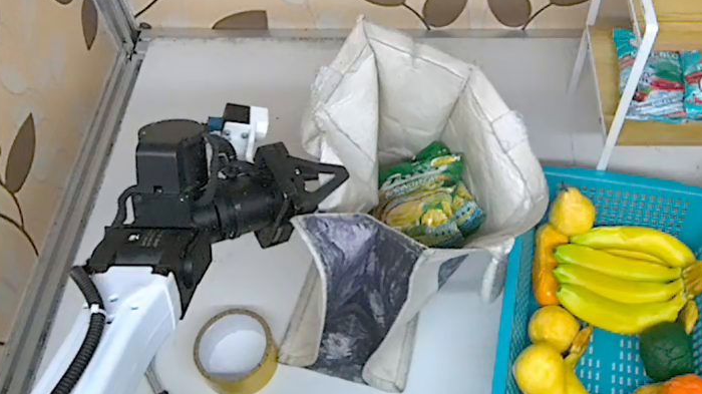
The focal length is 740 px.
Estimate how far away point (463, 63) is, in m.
0.831
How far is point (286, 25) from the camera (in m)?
1.252
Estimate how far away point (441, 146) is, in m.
1.005
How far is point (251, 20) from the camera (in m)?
1.254
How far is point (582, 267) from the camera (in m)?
0.906
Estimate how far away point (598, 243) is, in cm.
93.6
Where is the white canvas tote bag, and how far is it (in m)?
(445, 177), 0.912 m
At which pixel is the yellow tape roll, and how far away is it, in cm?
(254, 385), 87.8 cm
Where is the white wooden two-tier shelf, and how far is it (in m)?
(700, 33), 0.775 m
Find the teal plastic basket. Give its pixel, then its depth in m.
(699, 209), 0.912 m
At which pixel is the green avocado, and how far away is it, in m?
(666, 352), 0.828 m
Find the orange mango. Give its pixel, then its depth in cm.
(548, 237), 93.9 cm
